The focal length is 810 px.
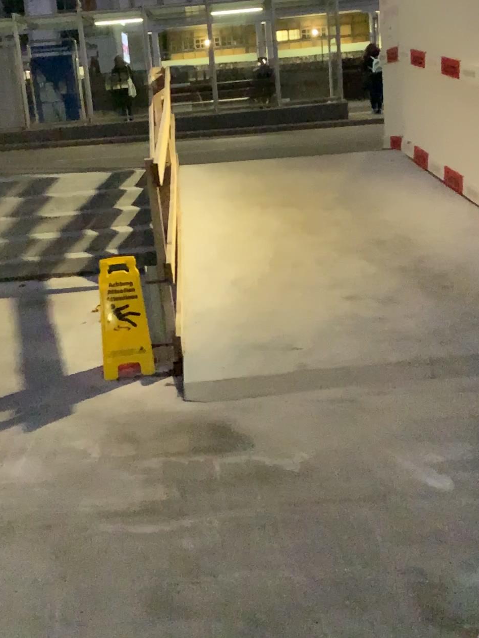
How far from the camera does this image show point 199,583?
99.1 inches

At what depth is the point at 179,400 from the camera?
3.86m

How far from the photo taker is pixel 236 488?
306cm

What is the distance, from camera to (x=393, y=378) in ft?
12.9

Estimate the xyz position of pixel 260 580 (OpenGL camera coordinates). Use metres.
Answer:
(0.06, -0.78, -2.52)

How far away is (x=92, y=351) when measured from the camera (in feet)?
15.6

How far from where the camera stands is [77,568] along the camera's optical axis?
2.63 m

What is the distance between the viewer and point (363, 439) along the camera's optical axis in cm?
338

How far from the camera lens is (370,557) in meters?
2.59

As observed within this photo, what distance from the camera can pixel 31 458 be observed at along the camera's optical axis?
11.2ft

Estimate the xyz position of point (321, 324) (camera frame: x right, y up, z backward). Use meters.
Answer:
(0.46, -0.03, -4.60)

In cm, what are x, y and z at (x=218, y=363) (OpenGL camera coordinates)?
(-11, -23, -420)
